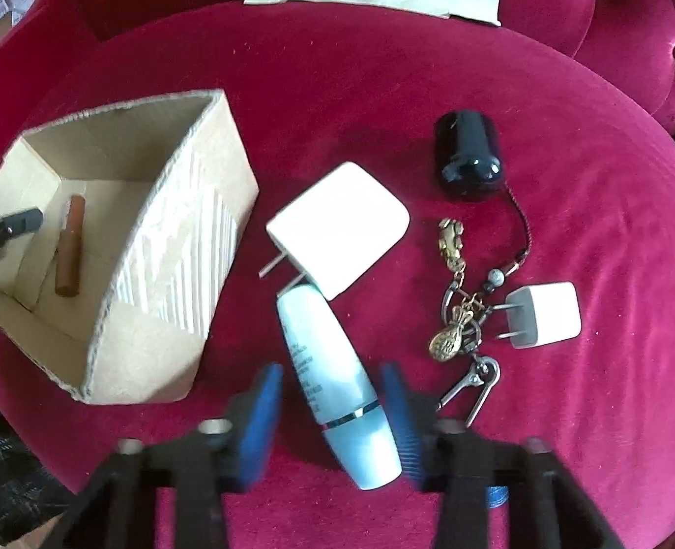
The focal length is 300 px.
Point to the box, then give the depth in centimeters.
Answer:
[181,243], 9.3 centimeters

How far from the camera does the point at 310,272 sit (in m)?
0.121

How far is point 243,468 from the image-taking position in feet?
0.202

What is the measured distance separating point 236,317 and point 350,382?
63 mm

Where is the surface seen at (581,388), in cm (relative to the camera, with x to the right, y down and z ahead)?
(13.9, 6.2, 12.0)

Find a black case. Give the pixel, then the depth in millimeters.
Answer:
[468,156], 126 millimeters

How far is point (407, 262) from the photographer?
143mm

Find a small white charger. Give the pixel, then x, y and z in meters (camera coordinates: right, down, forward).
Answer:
(544,313), at (0.091, 0.016, 0.110)

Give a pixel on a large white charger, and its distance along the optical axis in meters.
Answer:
(338,229), 0.125 meters

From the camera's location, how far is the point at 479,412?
12.0cm

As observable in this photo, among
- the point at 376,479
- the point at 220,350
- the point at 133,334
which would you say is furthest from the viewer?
the point at 220,350

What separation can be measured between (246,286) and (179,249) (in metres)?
0.052

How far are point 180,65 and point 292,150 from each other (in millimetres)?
180

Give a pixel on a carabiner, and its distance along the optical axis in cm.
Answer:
(456, 304), 13.3 cm

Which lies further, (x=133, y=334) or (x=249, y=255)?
(x=249, y=255)

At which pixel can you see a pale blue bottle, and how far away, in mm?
(318,337), 114 mm

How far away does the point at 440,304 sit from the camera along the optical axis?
13.6 cm

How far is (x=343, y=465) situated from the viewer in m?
0.102

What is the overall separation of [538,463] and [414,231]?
118mm

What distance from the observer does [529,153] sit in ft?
0.534

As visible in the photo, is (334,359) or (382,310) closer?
(334,359)

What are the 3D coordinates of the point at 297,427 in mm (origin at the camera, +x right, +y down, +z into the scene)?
(-18, 67, 121)

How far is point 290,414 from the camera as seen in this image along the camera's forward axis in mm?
123
